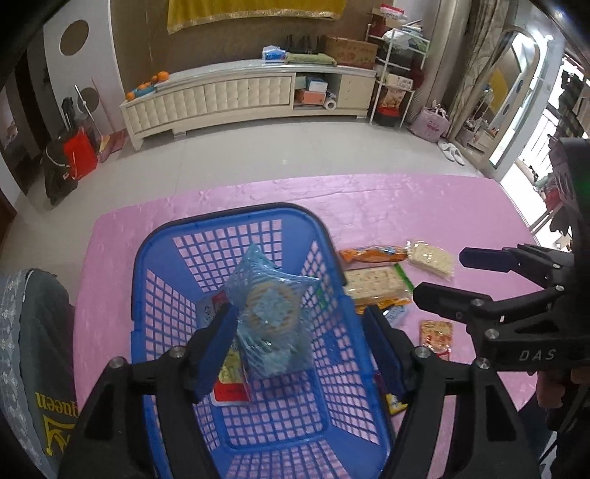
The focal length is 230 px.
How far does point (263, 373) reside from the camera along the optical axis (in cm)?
21.5

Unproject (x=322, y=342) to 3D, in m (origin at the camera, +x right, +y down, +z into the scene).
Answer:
(0.024, 0.095, 0.213)

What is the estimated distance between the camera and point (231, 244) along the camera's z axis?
224mm

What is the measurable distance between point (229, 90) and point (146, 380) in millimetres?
1458

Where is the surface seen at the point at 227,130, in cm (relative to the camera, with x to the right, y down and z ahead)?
(-45.6, -75.0, 126.7)

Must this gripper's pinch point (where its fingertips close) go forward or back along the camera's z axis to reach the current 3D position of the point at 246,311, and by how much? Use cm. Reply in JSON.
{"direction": "forward", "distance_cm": 7.8}

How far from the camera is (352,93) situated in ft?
4.18

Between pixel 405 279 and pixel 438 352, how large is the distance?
12.5 cm

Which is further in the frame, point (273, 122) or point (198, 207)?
point (273, 122)

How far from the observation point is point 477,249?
16.0 centimetres

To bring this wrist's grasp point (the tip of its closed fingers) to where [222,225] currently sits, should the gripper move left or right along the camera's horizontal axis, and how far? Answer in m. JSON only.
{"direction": "left", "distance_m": 0.072}

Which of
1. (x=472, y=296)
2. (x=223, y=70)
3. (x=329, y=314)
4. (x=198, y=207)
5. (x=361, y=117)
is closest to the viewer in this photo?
(x=472, y=296)

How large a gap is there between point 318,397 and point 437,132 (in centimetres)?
193.3

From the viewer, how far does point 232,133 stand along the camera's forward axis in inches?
49.16

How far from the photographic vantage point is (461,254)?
171 mm

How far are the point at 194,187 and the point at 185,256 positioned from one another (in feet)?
2.99

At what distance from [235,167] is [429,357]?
1.17 m

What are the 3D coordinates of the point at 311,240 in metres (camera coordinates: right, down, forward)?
(0.012, -0.006, 0.212)

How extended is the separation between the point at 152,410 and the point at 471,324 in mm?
222

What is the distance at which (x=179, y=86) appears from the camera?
3.041 ft

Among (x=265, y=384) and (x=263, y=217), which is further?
(x=265, y=384)

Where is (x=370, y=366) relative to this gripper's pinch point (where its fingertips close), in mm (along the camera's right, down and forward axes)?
(53, 53, 13)

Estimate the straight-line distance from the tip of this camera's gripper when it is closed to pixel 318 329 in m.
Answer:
0.10

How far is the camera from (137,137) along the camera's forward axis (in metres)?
1.09

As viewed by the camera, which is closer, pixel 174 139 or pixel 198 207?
pixel 198 207

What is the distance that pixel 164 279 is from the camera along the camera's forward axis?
8.19 inches

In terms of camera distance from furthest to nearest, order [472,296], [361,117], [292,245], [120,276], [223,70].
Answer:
[361,117] → [223,70] → [120,276] → [292,245] → [472,296]
